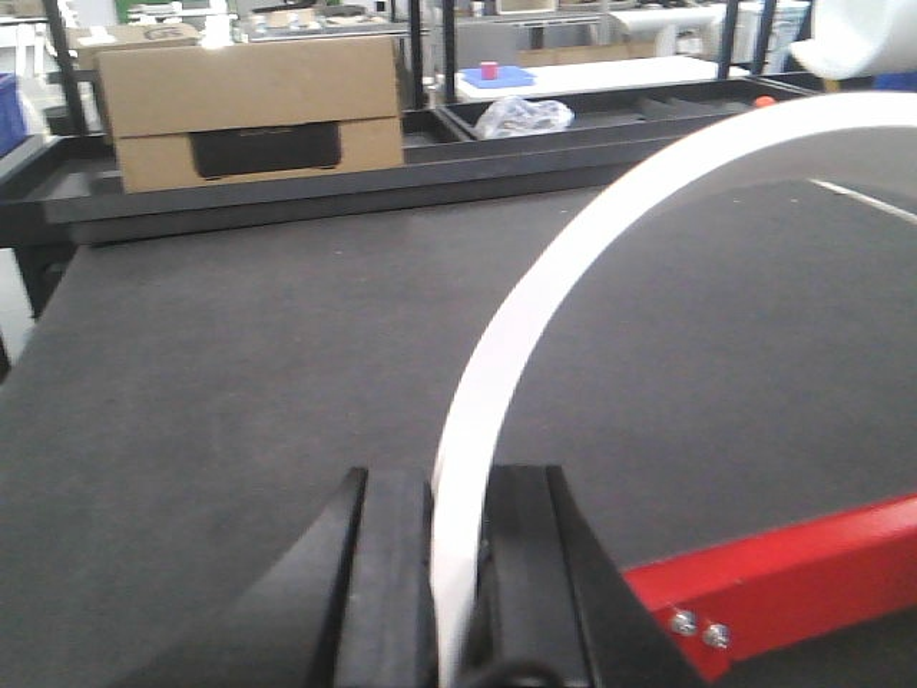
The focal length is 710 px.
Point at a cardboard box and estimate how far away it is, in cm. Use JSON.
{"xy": [288, 108], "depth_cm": 114.9}
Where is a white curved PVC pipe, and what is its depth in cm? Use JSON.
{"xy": [846, 136], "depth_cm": 20.8}
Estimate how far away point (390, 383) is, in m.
0.76
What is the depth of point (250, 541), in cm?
56.1
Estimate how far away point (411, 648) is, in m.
0.09
